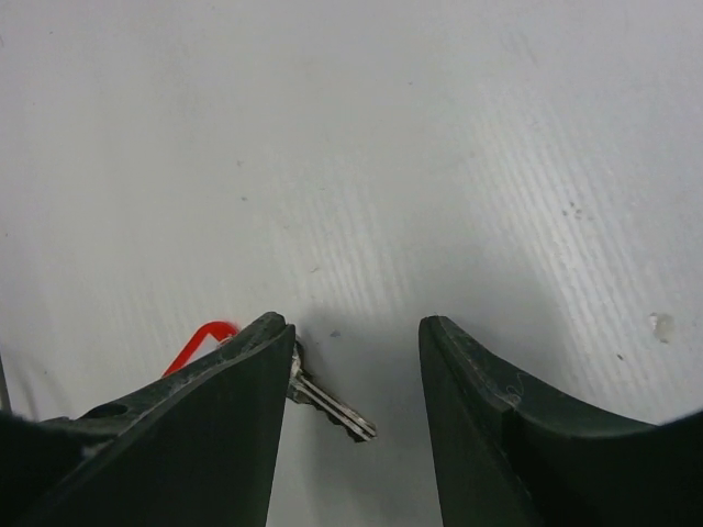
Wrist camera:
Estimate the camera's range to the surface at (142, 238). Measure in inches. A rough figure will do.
about 7 in
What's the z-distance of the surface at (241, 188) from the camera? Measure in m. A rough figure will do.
about 0.17 m
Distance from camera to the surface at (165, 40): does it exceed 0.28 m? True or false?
false
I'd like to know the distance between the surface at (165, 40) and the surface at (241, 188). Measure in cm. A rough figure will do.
about 7 cm
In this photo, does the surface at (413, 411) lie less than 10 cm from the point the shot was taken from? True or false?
false
